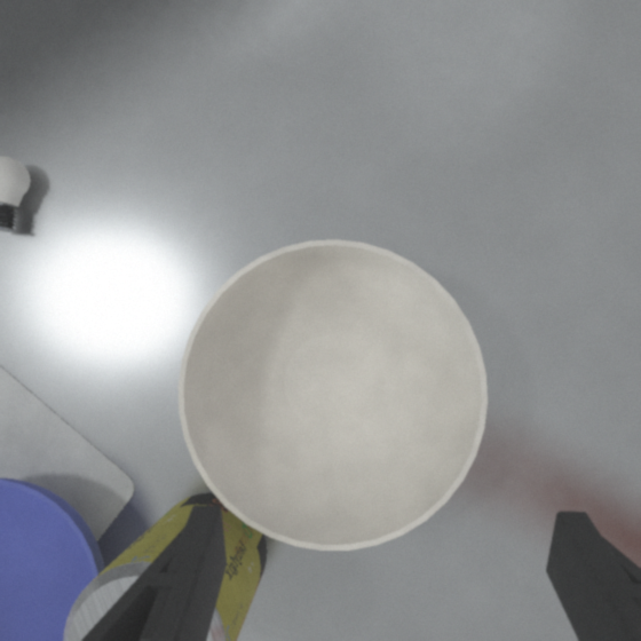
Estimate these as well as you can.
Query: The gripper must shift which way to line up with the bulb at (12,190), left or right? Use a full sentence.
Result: To center on the bulb at (12,190), the arm must translate left.
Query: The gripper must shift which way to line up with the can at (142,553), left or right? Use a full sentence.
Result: To center on the can at (142,553), the arm must translate left.
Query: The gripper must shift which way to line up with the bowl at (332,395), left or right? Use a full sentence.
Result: To center on the bowl at (332,395), the arm must translate left.
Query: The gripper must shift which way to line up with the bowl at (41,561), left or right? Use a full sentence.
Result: To center on the bowl at (41,561), the arm must translate left.
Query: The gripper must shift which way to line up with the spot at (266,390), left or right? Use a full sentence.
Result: To center on the spot at (266,390), the arm must translate left.
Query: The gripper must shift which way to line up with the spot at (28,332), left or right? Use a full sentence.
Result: To center on the spot at (28,332), the arm must translate left.
